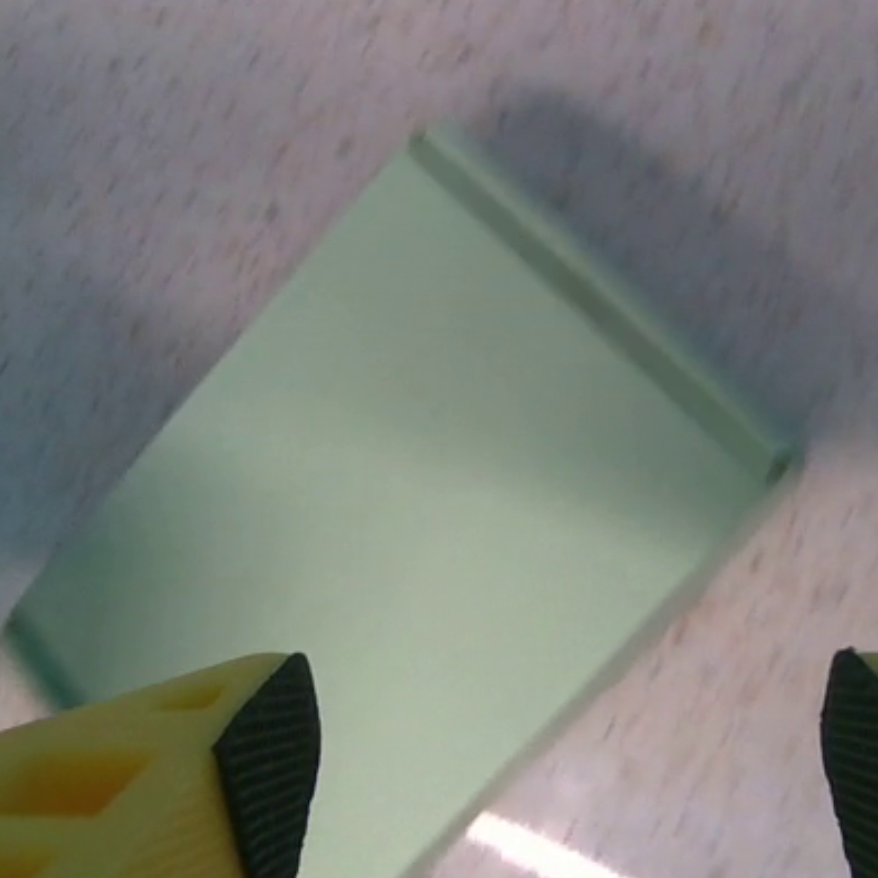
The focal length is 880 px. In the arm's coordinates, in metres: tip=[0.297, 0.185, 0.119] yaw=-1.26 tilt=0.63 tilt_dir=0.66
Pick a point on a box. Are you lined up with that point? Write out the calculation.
Box: at (422, 542)
Spot straight below the gripper: (663, 606)
Gap right in the image ~ -0.048 m
Gap up in the image ~ 0.011 m
Image right, in the arm's axes = (cos(yaw), sin(yaw)) = (cos(-1.26), sin(-1.26)) = (0.306, -0.952)
Image up, in the arm's axes = (-sin(yaw), cos(yaw)) = (0.952, 0.306)
Move = gap right * image right + gap up * image up = -0.048 * (0.306, -0.952) + 0.011 * (0.952, 0.306) = (-0.004, 0.049) m
Goal = tip + move = (0.297, 0.185) + (-0.004, 0.049) = (0.293, 0.234) m
Distance to move = sqrt((-0.004)**2 + 0.049**2) = 0.049 m
Lined up (within 0.02 m)? 0.049 >= 0.02, so no
